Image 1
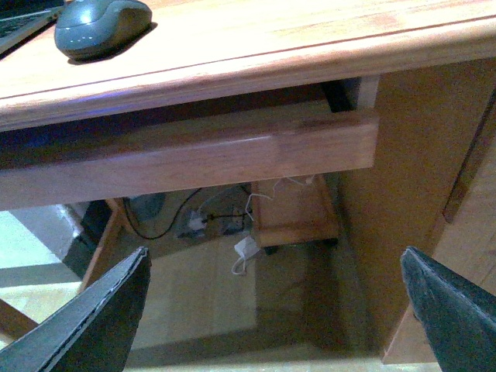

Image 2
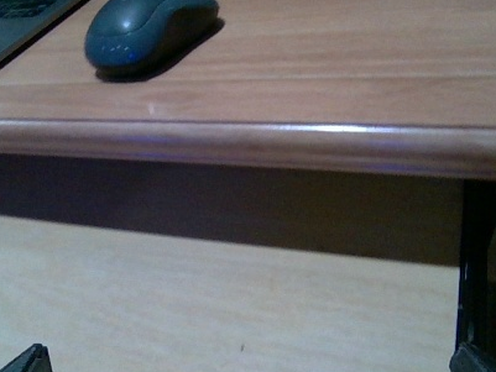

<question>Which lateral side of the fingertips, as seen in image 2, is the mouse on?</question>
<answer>Left.</answer>
